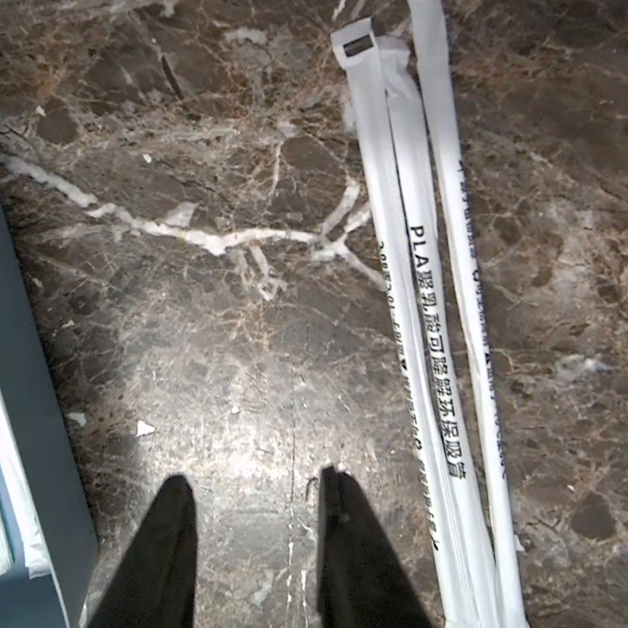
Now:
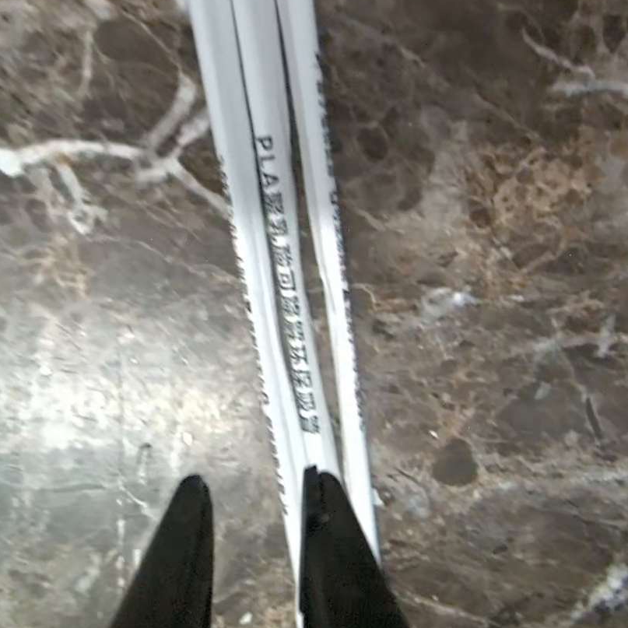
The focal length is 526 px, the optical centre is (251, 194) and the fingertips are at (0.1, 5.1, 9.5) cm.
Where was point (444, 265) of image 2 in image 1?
[576, 334]
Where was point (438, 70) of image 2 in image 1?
[564, 169]
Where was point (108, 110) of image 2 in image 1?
[291, 205]
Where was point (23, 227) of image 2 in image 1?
[224, 295]
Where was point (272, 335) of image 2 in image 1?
[424, 390]
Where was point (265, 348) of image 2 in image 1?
[418, 401]
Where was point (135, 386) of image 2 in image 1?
[306, 427]
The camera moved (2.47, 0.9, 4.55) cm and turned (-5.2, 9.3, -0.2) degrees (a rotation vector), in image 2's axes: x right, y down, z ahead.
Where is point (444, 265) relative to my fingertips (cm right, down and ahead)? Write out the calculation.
Match in image 1: (576, 334)
Lens distortion: small
With the camera's turn undone = (576, 334) rotated by (5.2, -9.3, 0.2) degrees = (463, 276)
Disparity in x = 463 - 444 = 19 px
Pixels from centre = 463 - 251 = 212 px
Depth = (focal length × move right - pixels from centre × move ahead) / disparity = (526 × 2.47 - 212 × 4.55) / 19 = (1299.22 - 964.6) / 19 = 334.62 / 19 = 17.6 cm
Right of the camera ≈ 6.5 cm
Down from the camera ≈ 2.2 cm
From the fingertips = (right, down, depth) - fingertips = (6.5, 2.2, 17.6) - (0.1, 5.1, 9.5) = (6.4, -2.9, 8.1) cm
Is that point where the fingertips would close? no
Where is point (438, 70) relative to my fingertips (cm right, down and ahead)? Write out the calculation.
Match in image 1: (564, 169)
Lens distortion: small, but non-square pixels can throw off triangulation
Depth ≈ 15.7 cm
Right of the camera ≈ 5.6 cm
Down from the camera ≈ -3.5 cm
From the fingertips = (right, down, depth) - fingertips = (5.6, -3.5, 15.7) - (0.1, 5.1, 9.5) = (5.5, -8.6, 6.2) cm
Is that point where the fingertips would close? no
